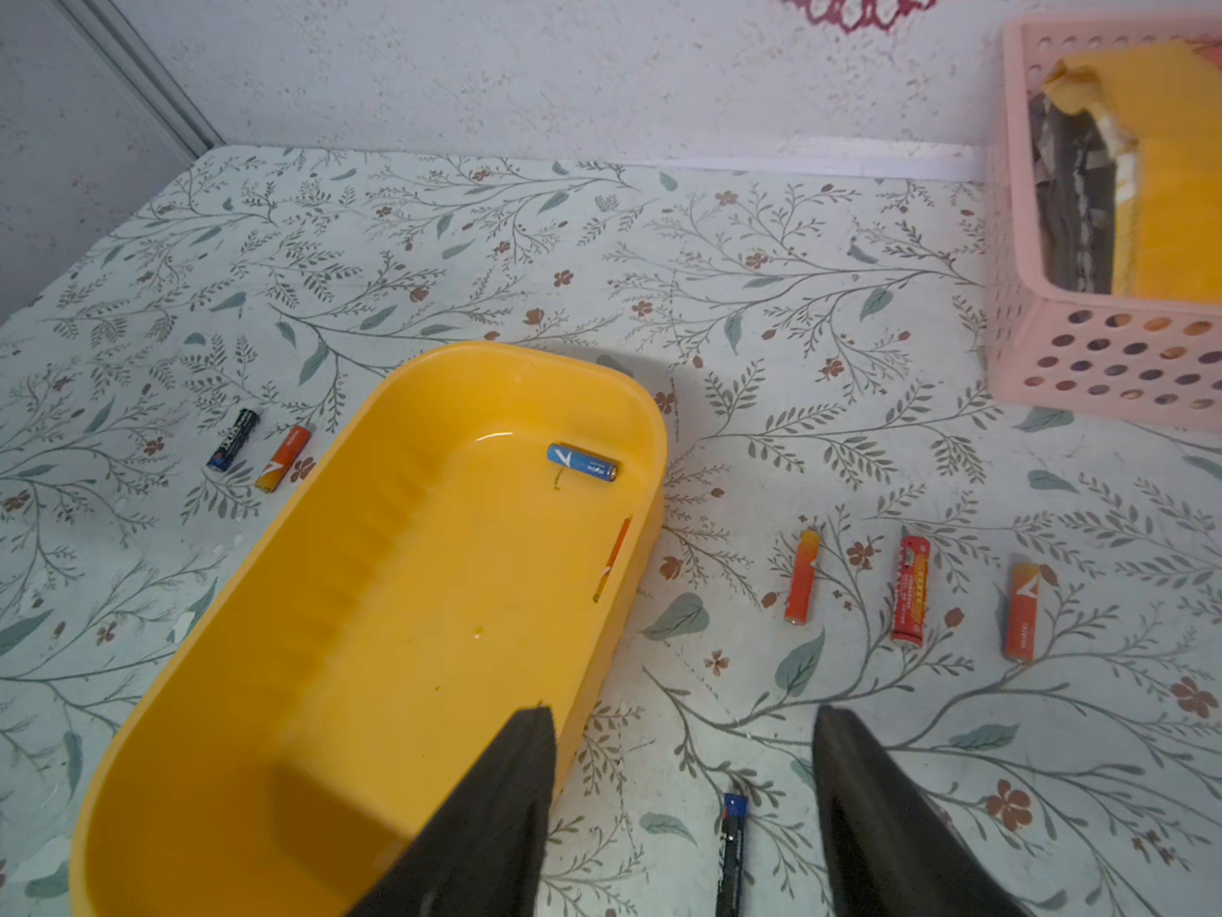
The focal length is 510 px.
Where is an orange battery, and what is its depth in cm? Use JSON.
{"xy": [1026, 575], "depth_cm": 23.9}
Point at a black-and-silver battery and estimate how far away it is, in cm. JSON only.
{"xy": [247, 422], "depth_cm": 35.5}
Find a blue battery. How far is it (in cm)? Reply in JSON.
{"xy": [563, 453], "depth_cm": 30.2}
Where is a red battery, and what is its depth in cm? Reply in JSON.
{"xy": [293, 444], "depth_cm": 33.9}
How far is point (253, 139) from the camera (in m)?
0.61
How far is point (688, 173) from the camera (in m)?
0.45
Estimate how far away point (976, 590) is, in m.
0.25
